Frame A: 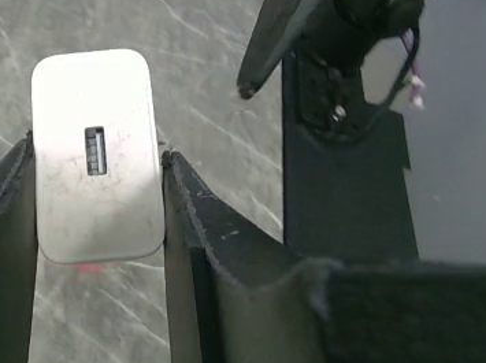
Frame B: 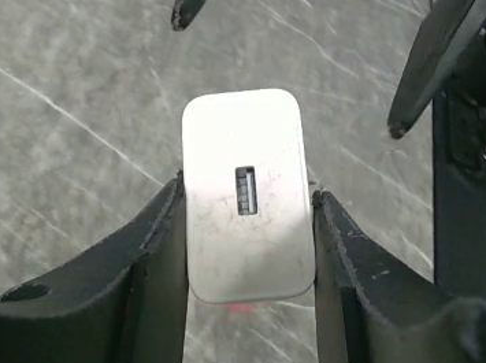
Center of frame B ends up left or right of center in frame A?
left
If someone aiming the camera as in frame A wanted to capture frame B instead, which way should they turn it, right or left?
left
